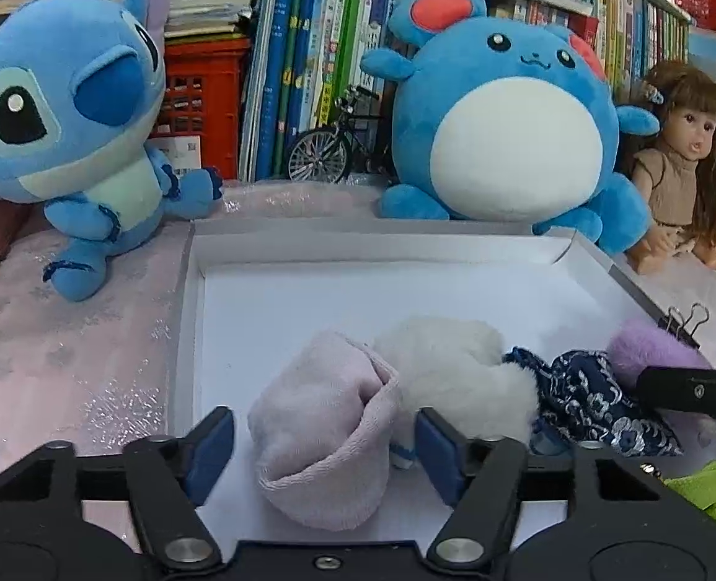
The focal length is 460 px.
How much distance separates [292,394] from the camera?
0.158 meters

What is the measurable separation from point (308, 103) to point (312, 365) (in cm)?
30.9

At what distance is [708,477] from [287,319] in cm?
22.0

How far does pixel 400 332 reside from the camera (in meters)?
0.205

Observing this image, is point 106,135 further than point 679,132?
No

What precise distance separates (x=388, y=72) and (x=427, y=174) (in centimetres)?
8.8

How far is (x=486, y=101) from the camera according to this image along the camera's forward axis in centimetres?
31.5

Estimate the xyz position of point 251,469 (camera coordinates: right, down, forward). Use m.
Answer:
(-0.043, 0.072, 0.174)

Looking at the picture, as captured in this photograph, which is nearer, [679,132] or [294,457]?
[294,457]

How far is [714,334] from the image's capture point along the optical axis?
12.83 inches

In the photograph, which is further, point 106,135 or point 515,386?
point 106,135

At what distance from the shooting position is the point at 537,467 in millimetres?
88

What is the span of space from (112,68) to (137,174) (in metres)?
0.084

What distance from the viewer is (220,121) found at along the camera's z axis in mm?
370

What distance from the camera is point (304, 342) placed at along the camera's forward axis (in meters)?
0.243

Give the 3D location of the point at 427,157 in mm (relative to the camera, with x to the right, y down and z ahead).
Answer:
(55, -105, 351)

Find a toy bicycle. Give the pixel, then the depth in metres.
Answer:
[330, 147], 0.421 metres

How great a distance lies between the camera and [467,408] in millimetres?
172
